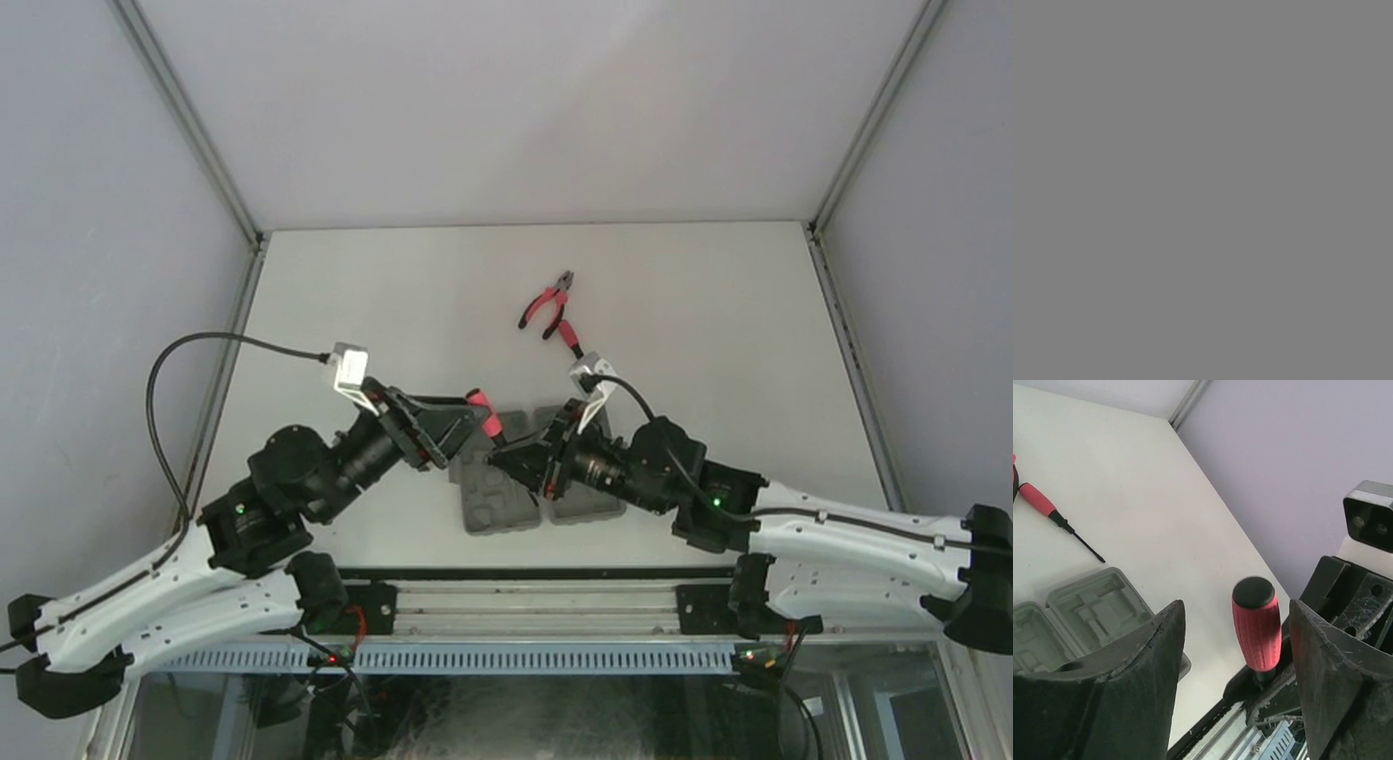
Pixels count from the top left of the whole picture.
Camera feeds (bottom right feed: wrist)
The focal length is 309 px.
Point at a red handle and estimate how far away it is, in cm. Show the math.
Location: (1257, 624)
Opposite edges: (1235, 627), (1280, 621)
Span in the image = √((1280 - 1235)² + (627 - 621)²) = 45 px
Real span ≈ 2.1 cm
Distance = focal length · real span / span in the image = 309 · 2.1 / 45 = 14.4 cm
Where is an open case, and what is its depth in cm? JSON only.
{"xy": [1080, 610], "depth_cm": 42.3}
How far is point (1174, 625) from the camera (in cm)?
12.3
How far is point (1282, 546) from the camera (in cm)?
86.6
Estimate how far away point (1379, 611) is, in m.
0.191
